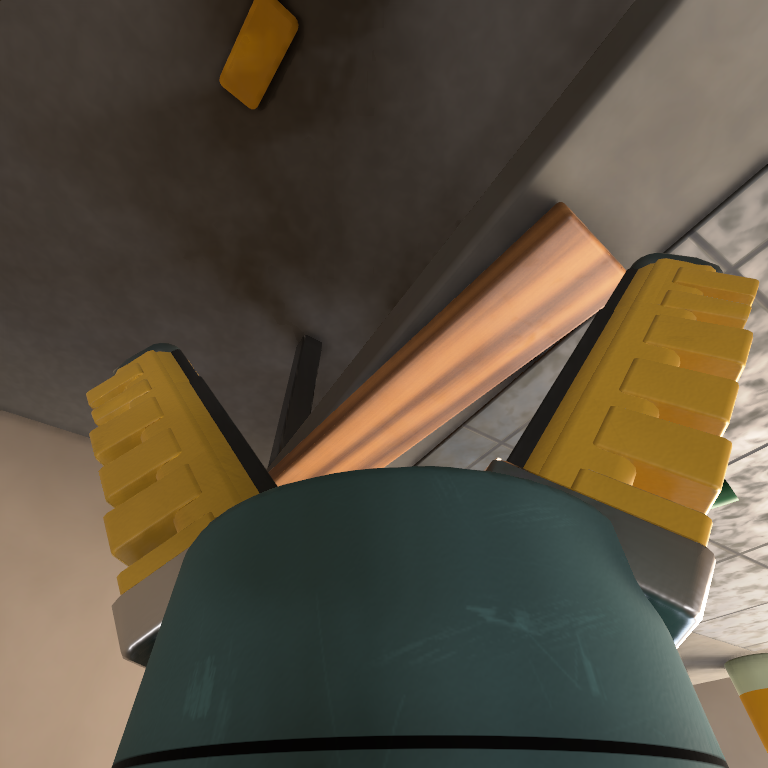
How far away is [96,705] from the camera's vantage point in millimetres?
1309

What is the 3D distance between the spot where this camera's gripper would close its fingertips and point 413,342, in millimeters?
326

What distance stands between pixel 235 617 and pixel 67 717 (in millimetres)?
1809

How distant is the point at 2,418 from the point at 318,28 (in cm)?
177.4

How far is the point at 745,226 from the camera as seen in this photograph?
36.4 centimetres

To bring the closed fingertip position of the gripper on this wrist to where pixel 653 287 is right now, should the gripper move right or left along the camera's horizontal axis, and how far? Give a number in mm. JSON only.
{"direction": "right", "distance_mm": 52}

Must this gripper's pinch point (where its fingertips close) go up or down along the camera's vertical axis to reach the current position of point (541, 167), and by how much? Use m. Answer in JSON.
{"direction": "up", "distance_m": 0.162}

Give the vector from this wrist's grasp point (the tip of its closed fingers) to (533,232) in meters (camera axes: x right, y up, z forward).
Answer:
(0.123, 0.118, 0.242)

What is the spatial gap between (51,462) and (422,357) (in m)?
1.832

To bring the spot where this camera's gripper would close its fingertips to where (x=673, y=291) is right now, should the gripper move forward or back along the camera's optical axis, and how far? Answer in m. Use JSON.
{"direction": "back", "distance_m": 0.034}

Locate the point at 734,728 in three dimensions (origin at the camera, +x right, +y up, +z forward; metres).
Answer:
(1.697, -1.668, 2.063)

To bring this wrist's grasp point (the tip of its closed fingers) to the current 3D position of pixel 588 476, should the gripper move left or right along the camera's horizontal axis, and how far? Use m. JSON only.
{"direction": "right", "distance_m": 0.025}

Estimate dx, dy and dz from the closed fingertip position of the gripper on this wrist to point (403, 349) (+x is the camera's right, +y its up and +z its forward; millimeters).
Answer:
(17, 27, 334)

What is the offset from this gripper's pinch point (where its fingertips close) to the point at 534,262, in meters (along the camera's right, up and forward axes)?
(0.123, 0.092, 0.241)

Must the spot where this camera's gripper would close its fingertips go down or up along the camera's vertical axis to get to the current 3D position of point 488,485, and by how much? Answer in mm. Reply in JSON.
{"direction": "down", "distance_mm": 21}

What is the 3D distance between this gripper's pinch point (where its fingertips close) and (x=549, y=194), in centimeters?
30.6

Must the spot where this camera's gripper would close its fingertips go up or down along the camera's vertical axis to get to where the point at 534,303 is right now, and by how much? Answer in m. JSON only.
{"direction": "up", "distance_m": 0.063}

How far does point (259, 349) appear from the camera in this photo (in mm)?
1460

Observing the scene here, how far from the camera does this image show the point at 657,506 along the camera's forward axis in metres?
0.055

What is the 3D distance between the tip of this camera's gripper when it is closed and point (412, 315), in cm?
32.6
